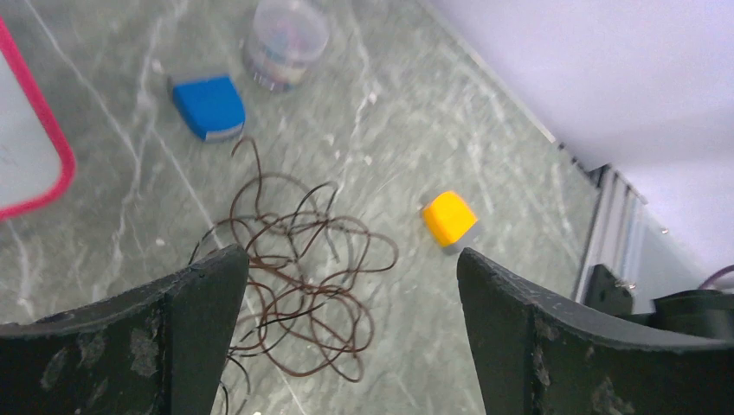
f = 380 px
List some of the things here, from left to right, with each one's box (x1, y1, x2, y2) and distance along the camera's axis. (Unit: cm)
white tray with red rim: [0, 18, 75, 220], 18.5 cm
blue block: [170, 74, 246, 143], 27.5 cm
brown tangled string: [189, 136, 398, 396], 27.1 cm
clear plastic cup: [245, 0, 329, 92], 29.4 cm
yellow block: [422, 191, 478, 247], 34.8 cm

